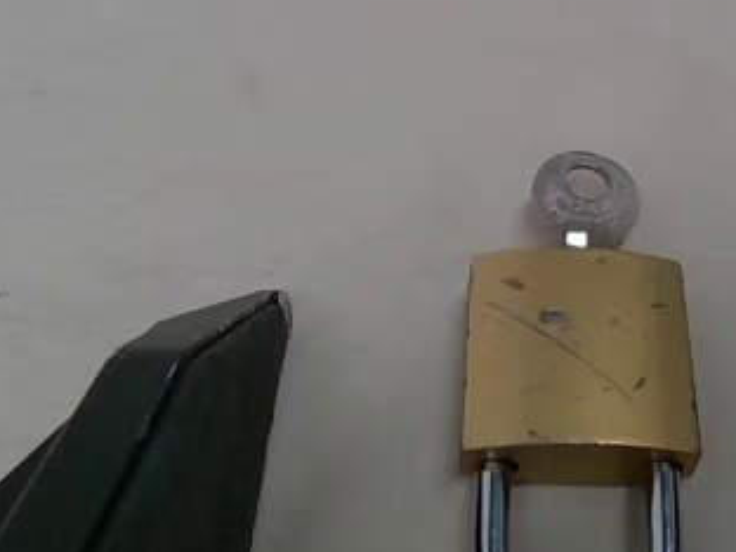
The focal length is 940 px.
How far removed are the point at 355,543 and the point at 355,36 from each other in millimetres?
71

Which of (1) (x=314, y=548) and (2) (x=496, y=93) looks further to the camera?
(2) (x=496, y=93)

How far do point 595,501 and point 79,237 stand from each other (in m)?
0.07

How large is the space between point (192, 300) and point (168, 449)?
0.127 feet

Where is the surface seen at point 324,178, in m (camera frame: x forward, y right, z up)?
(0.117, -0.005, 0.012)

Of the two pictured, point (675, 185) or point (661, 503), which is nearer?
point (661, 503)

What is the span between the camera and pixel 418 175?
11.6 centimetres

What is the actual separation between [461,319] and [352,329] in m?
0.01

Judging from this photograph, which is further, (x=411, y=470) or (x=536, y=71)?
(x=536, y=71)

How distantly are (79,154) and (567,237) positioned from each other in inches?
2.42

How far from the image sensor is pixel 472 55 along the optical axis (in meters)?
0.13

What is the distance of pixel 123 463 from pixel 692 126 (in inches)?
3.26

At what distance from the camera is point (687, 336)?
0.309 ft

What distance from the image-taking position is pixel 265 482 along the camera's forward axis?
9.6 cm

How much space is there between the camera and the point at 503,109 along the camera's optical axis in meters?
0.12

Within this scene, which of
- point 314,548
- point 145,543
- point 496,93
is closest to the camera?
point 145,543

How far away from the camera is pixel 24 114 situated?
0.13 metres

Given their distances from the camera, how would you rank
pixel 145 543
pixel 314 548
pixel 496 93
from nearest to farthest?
1. pixel 145 543
2. pixel 314 548
3. pixel 496 93

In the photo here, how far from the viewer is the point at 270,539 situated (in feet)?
0.30

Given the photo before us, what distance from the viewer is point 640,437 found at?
8.5cm

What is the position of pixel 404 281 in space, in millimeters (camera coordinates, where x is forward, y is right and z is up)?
(108, 4, -1)

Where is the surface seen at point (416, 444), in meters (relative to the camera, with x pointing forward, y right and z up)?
(0.097, 0.005, -0.017)

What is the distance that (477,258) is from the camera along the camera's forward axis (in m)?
0.10
